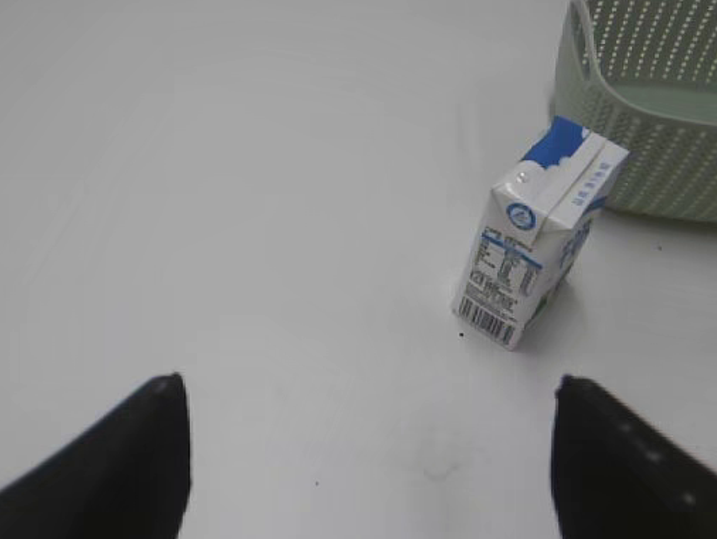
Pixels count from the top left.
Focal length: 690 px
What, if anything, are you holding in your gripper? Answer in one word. Nothing
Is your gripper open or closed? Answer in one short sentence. My gripper is open.
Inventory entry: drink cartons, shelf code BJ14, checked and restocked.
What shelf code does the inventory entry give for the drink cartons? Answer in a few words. Shelf code BJ14
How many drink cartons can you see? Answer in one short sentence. There is one drink carton.
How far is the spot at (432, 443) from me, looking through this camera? Approx. 0.344 m
